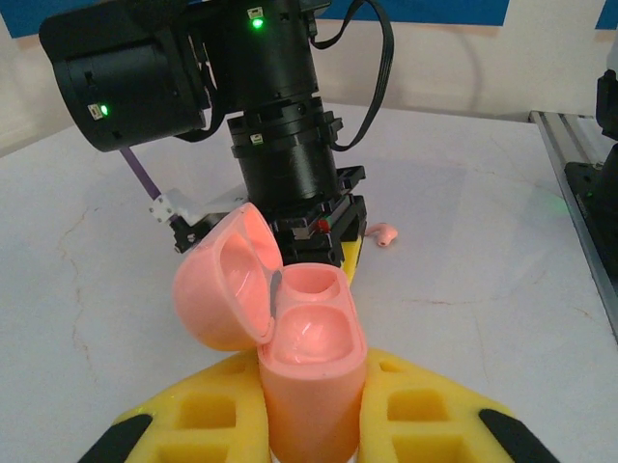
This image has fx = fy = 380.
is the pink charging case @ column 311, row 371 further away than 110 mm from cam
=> nope
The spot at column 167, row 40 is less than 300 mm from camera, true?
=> yep
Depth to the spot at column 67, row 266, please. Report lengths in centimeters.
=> It's roughly 33.2 cm from the lens.
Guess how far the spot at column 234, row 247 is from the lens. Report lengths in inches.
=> Looks like 3.2 in.
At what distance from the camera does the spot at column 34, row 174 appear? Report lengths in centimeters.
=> It's about 47.4 cm away.
